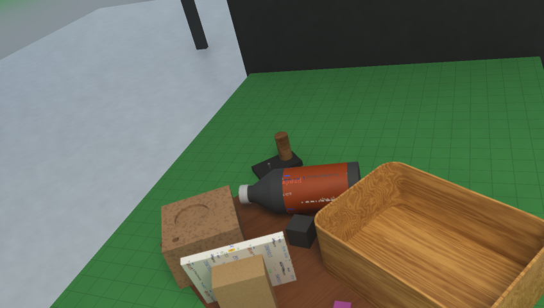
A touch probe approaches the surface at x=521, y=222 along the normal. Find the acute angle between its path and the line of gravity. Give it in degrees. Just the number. 90
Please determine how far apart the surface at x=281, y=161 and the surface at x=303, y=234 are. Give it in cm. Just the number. 21.2
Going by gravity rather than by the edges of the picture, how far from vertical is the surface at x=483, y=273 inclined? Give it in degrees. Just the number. 90
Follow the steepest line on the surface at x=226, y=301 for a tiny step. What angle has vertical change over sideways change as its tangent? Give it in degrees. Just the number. 90
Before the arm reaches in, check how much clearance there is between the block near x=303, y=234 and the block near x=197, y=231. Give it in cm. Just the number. 5.7
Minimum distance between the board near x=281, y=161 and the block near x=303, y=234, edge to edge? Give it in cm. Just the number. 14.0
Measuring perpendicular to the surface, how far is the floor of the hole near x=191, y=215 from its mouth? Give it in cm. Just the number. 0.4
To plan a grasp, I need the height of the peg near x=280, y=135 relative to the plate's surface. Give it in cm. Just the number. 4.7
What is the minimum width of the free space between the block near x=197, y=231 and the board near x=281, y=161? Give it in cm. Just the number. 9.2
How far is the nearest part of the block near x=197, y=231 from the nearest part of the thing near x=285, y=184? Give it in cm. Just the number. 0.9
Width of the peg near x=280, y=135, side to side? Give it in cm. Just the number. 2.4
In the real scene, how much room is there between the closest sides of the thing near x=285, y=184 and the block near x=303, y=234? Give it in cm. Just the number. 1.5
